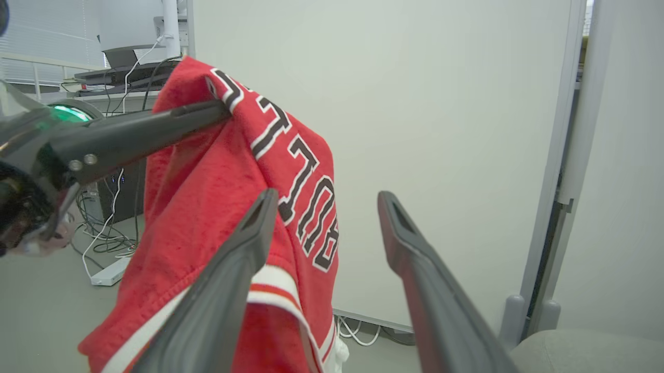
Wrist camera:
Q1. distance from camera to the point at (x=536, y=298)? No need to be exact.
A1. Around 0.62 m.

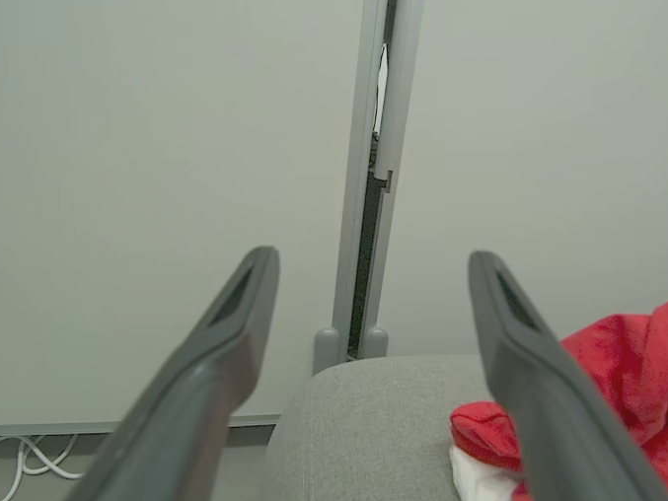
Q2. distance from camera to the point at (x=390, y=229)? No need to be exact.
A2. Around 0.72 m.

